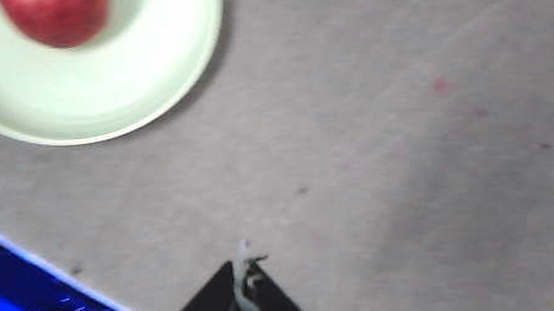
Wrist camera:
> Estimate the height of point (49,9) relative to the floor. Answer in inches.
2.4 in
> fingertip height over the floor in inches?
9.6 in
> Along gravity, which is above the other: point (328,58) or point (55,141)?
point (55,141)
